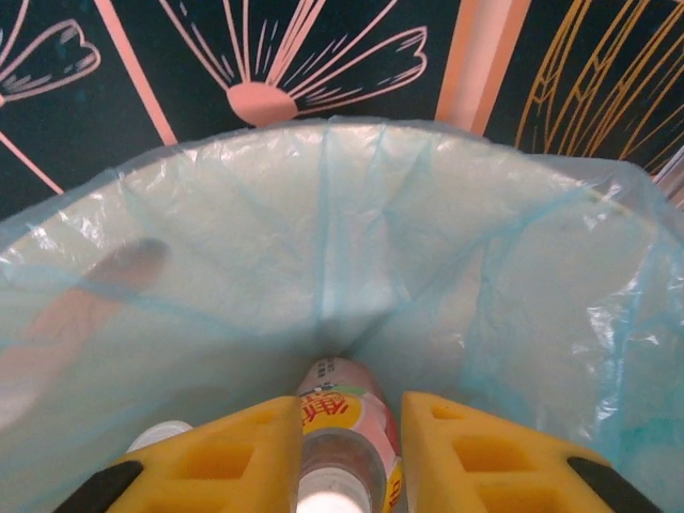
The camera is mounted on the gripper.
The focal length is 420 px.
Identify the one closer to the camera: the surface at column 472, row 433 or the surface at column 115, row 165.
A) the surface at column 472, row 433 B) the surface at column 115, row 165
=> A
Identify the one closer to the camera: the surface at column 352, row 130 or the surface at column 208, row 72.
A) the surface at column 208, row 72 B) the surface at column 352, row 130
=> B
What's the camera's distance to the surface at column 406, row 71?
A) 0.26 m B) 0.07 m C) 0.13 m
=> A
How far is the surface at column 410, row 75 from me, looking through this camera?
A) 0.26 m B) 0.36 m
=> A
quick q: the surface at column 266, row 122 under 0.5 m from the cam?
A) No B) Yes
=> B
